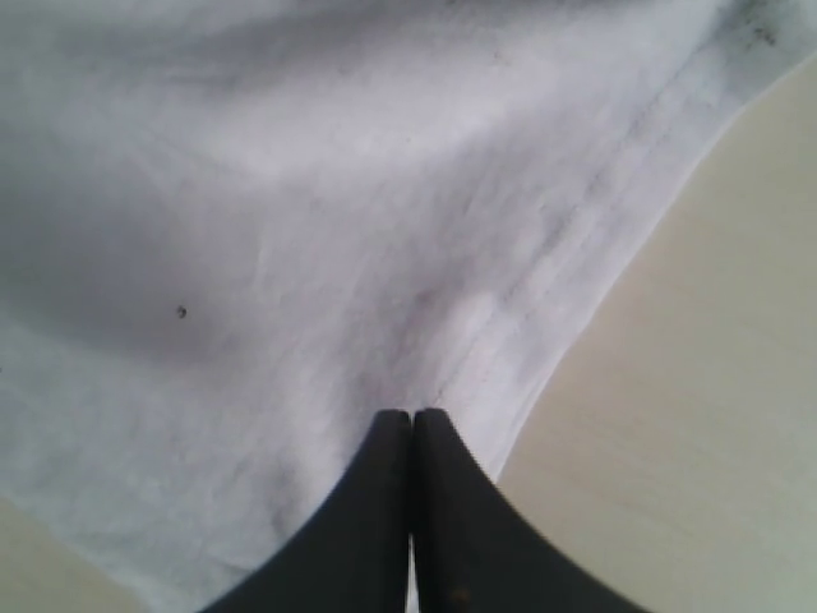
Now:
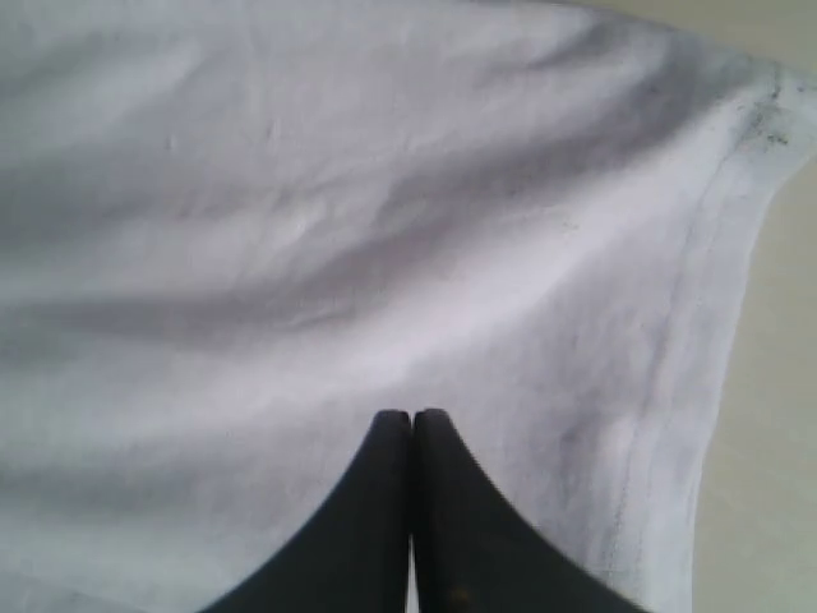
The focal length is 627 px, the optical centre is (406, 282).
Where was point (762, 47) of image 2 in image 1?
out of view
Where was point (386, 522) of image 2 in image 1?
on the gripper
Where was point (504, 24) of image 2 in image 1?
out of view
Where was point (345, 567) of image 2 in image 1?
on the gripper
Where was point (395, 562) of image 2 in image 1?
on the gripper
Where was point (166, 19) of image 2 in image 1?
out of view
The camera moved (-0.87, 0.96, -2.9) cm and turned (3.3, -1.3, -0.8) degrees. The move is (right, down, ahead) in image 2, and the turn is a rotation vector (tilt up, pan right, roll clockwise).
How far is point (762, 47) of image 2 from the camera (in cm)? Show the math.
Match in image 1: out of view, so can't triangulate
Depth ~ 20.3 cm
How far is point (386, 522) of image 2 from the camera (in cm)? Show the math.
Match in image 1: it moves with the camera, so can't triangulate
Depth ~ 7.8 cm
